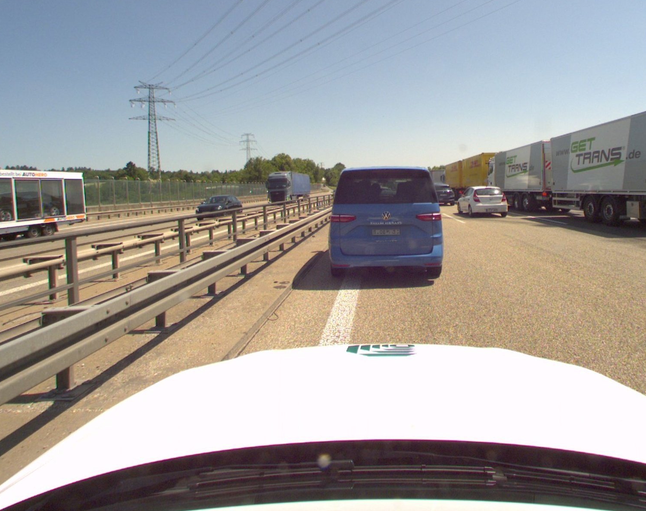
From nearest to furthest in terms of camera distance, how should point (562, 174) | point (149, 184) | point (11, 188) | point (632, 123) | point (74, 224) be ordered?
point (632, 123) → point (562, 174) → point (11, 188) → point (74, 224) → point (149, 184)

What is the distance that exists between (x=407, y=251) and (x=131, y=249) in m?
5.48

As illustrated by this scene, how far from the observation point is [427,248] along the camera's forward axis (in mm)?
6356

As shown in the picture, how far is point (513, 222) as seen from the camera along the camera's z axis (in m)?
15.8

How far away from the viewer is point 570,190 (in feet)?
53.5

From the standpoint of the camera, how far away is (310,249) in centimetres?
1017

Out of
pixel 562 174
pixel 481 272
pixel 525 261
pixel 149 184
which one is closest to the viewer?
pixel 481 272

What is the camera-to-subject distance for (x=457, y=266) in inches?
309

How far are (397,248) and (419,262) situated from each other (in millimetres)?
394

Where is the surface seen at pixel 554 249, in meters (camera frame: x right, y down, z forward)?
(5.41, -0.11, 9.25)

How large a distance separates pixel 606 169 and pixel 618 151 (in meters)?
0.93

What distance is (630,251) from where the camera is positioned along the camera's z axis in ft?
27.9

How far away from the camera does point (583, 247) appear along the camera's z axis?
30.7 feet

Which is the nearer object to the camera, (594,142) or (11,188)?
(594,142)

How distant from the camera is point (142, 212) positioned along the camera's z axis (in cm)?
4400

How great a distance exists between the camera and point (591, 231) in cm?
1216

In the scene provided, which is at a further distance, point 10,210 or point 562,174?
point 10,210

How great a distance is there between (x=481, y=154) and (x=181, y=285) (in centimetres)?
3093

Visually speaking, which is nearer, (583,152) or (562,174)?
(583,152)

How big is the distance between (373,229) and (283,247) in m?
3.91

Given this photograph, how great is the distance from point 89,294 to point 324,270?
356cm

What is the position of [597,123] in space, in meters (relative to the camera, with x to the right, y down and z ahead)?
(9.89, -4.56, 13.39)

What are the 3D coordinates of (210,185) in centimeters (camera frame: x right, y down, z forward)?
(-1549, -989, 6082)
